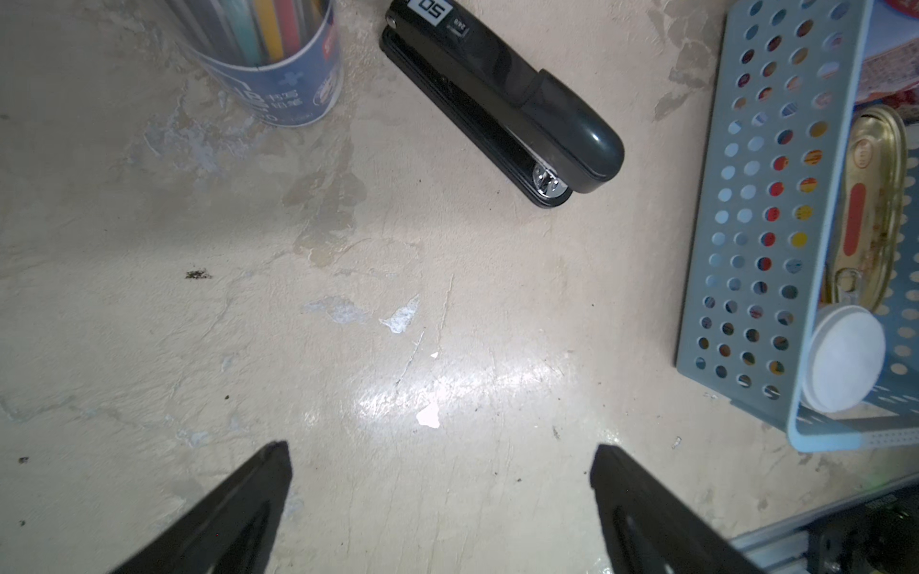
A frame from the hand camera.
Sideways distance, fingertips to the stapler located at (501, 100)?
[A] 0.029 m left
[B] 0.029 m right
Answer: B
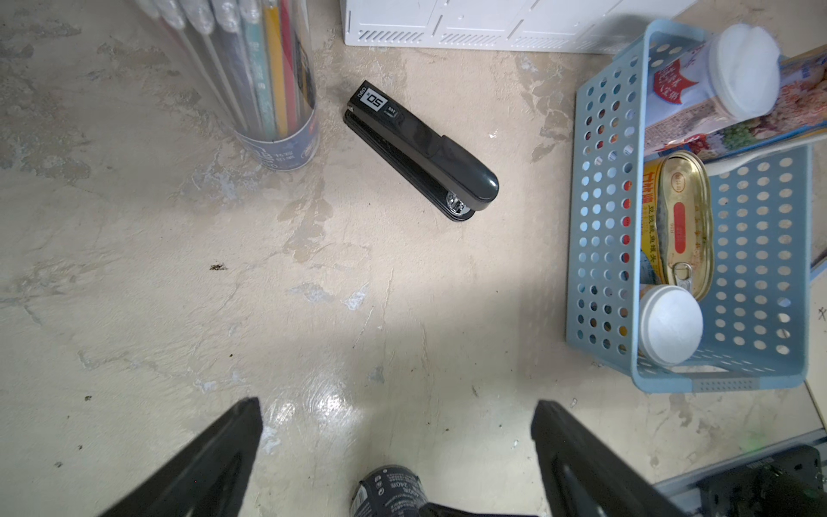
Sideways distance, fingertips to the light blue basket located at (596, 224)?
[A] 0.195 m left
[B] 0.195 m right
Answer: B
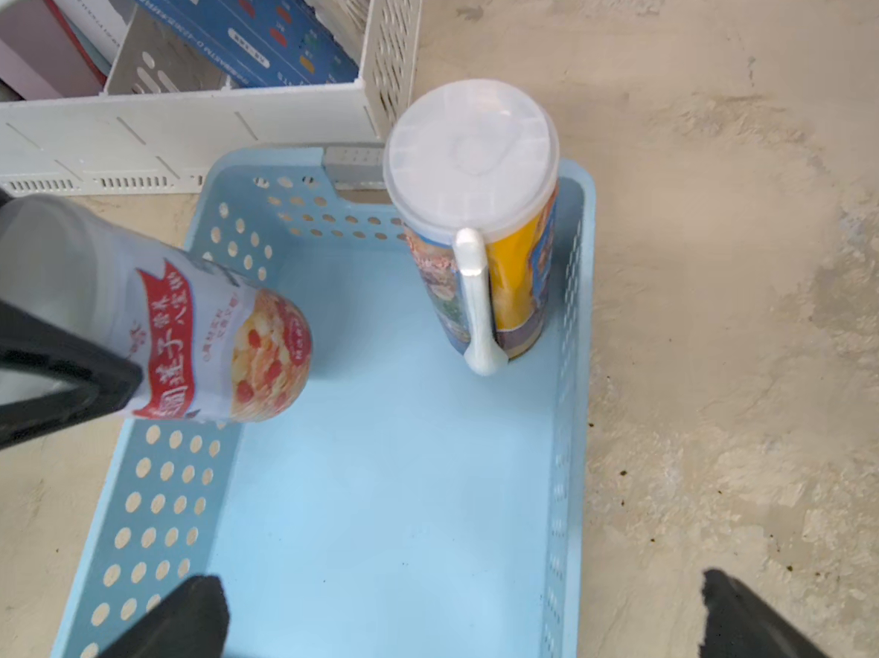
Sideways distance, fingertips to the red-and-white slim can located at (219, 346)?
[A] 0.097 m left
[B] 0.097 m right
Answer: A
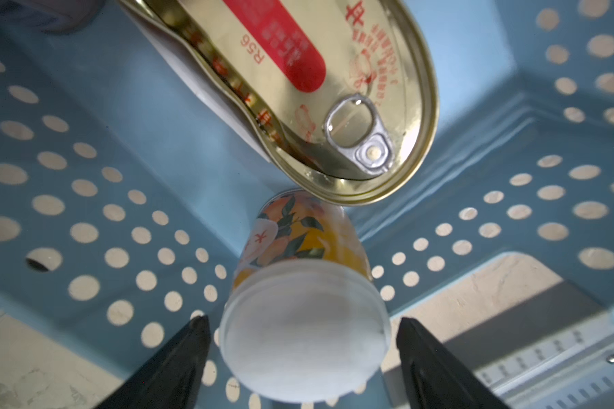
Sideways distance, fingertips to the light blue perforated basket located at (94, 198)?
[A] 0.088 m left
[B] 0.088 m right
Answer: A
